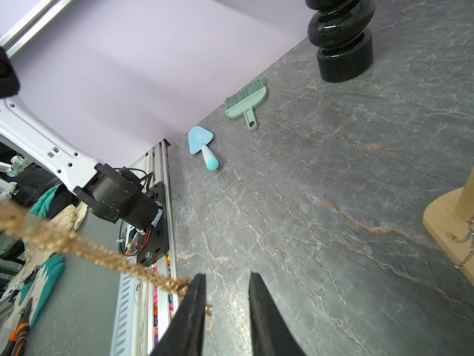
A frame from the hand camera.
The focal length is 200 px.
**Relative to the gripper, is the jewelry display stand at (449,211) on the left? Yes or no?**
No.

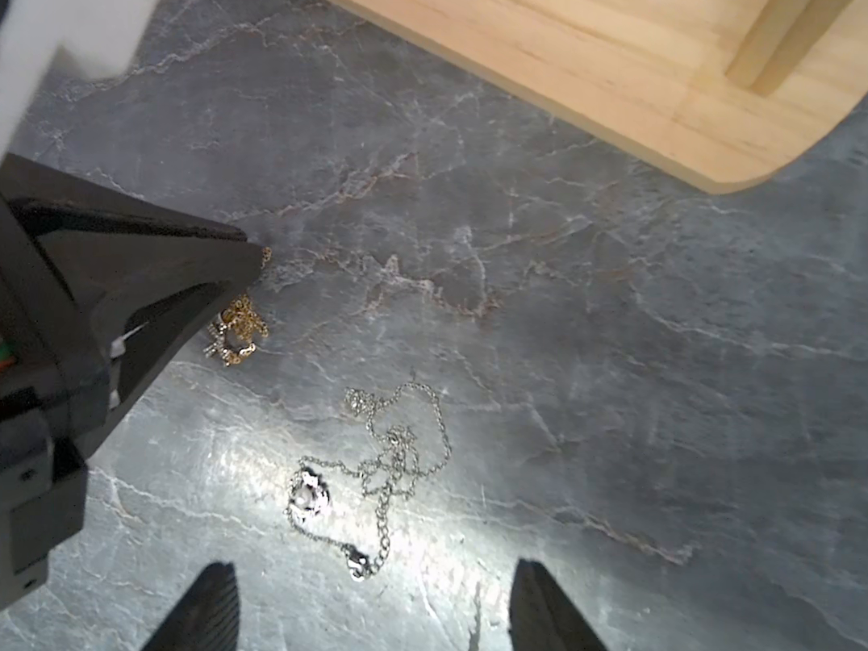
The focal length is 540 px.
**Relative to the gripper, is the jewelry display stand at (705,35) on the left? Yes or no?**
No.

